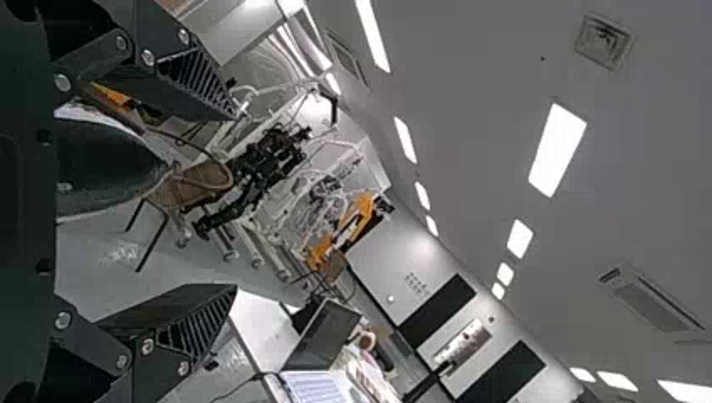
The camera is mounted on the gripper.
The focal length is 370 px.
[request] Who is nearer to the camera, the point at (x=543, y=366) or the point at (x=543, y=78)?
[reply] the point at (x=543, y=78)
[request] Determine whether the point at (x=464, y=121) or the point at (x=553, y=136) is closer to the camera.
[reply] the point at (x=553, y=136)
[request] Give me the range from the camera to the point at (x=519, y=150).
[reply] about 346 centimetres
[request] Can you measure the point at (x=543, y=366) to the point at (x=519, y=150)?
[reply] about 743 centimetres
